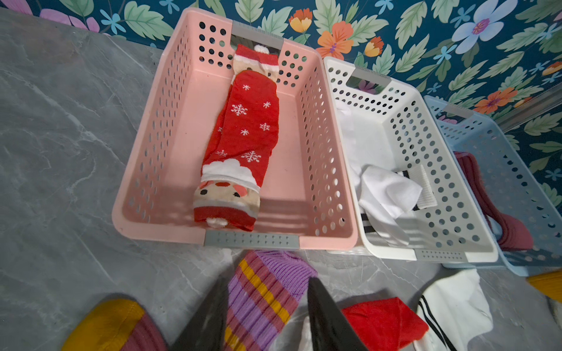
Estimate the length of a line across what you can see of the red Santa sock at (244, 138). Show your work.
Actual span ≈ 9.2 cm
Edge pixels: (213, 130), (274, 147)
Span in pixels = √((274 − 213)² + (147 − 130)²) = 63 px
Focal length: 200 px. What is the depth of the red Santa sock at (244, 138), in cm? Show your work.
Distance from the camera = focal length × actual span / span in pixels = 200 × 9.2 / 63 = 29.2 cm
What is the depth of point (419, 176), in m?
0.340
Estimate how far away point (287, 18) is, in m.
0.334
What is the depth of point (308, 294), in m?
0.100
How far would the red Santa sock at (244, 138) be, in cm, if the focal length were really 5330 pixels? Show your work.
Distance from the camera = focal length × actual span / span in pixels = 5330 × 9.2 / 63 = 778.3 cm
